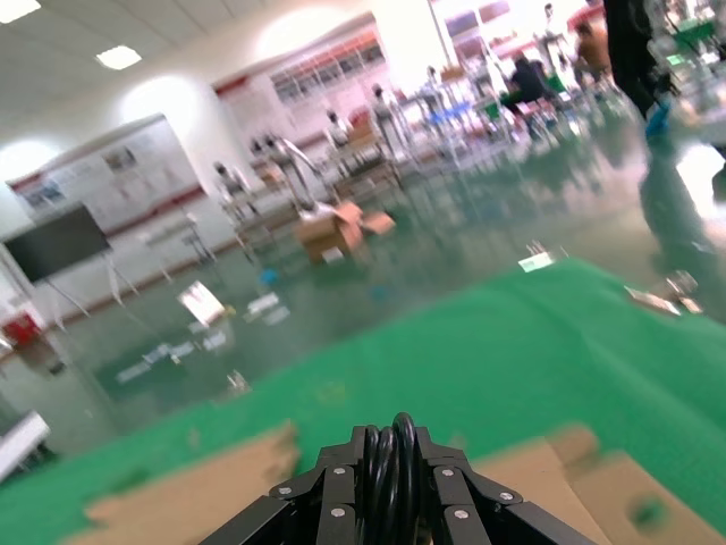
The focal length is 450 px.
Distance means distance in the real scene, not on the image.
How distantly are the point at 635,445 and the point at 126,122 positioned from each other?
8.211m

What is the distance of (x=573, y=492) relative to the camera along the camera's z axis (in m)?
0.337

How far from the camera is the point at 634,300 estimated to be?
55.4cm

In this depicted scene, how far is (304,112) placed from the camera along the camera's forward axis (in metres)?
7.138

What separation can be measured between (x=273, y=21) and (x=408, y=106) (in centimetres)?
248.3

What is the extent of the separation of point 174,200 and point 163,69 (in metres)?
2.028

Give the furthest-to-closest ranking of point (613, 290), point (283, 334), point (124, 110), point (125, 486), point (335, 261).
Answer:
point (124, 110) > point (335, 261) > point (283, 334) > point (125, 486) > point (613, 290)

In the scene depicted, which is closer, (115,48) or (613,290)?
(613,290)

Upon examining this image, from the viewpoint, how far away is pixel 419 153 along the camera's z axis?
6821 millimetres

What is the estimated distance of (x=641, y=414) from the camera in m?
0.396

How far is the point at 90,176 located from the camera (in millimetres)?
7080

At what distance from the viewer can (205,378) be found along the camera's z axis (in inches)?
119.02

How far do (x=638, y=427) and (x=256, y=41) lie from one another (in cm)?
774.1

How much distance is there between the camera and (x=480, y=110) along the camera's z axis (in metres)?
6.579

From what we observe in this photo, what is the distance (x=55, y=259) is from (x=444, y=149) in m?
6.500

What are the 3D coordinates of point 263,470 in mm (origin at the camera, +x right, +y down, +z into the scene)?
(-122, 234, 530)

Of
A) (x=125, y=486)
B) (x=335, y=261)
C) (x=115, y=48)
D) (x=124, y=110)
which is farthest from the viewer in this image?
(x=124, y=110)

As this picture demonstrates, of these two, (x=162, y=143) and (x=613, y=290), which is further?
(x=162, y=143)

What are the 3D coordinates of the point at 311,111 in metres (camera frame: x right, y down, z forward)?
(-0.869, -2.628, 7.134)

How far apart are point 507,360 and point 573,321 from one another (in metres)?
0.102

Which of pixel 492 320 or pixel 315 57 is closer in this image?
pixel 492 320

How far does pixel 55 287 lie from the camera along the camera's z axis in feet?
24.240

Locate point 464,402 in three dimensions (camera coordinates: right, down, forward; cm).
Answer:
(11.4, 14.7, 51.3)
